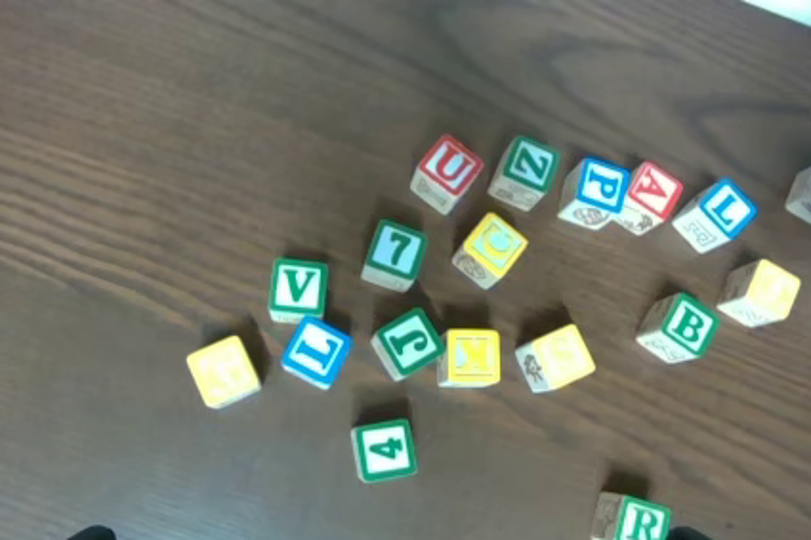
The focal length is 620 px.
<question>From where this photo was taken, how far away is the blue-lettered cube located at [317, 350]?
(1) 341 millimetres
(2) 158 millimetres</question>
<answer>(1) 341 millimetres</answer>
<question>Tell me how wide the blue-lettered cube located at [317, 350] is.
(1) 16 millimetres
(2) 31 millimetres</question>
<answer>(2) 31 millimetres</answer>
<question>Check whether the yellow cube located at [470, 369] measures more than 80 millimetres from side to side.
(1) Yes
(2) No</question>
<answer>(2) No</answer>
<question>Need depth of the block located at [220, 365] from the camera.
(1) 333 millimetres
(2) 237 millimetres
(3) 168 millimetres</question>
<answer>(1) 333 millimetres</answer>
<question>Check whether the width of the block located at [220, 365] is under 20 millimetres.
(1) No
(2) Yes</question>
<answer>(1) No</answer>
